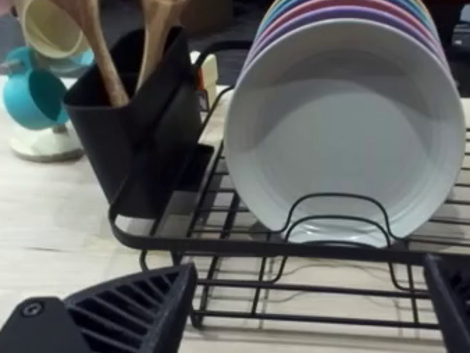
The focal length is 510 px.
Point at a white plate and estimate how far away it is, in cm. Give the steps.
Pixel: (345, 117)
Opposite edges: (227, 120), (465, 133)
Apparent size = √((465 - 227)² + (133 - 120)²) = 238 px
Actual size ≈ 17.1 cm
Depth = focal length · actual size / apparent size = 510 · 17.1 / 238 = 36.6 cm
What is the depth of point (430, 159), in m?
0.385
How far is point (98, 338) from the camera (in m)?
0.140
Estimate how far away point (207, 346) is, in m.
0.343
